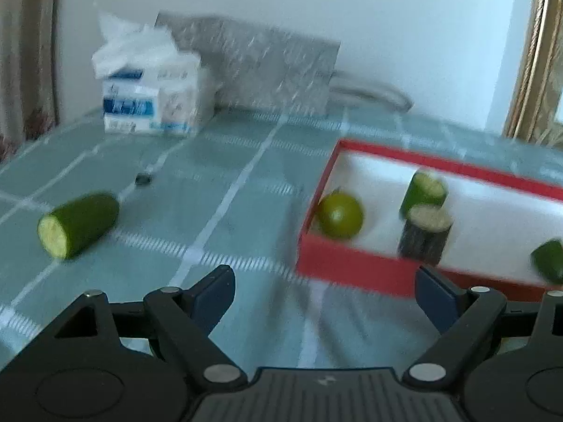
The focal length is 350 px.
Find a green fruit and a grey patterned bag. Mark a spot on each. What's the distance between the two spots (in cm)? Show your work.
Green fruit: at (340, 215), depth ≈ 24.9 cm
Grey patterned bag: at (265, 68), depth ≈ 49.4 cm
Offset in the image plane ≈ 22.1 cm
Depth offset = 49.4 − 24.9 = 24.5 cm
Straight-line distance = √(offset in the image plane² + depth offset²) = √(22.1² + 24.5²) = 33.0 cm
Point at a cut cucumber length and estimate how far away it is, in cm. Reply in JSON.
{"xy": [72, 226], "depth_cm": 18.6}
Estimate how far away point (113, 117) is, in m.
0.376
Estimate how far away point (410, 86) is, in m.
0.796
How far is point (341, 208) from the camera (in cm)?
25.0
